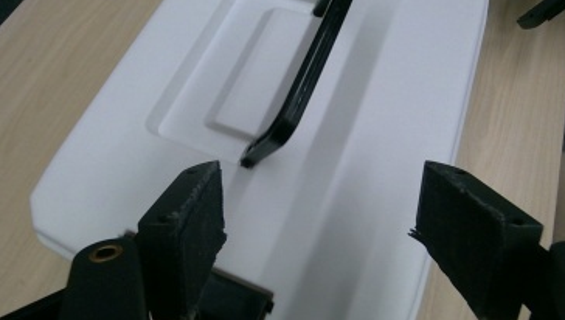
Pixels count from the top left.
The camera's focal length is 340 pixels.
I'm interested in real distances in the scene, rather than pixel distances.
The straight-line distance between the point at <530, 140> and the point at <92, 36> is 46.7 cm.
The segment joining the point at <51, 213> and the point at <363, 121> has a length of 14.6 cm.
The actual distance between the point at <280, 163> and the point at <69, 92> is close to 31.2 cm.
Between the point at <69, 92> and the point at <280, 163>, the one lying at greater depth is the point at <69, 92>.
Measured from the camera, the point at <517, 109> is 31.3 cm away.
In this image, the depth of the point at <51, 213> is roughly 15.1 cm.
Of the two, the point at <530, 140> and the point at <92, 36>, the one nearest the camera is the point at <530, 140>.
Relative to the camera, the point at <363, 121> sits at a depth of 15.7 cm.
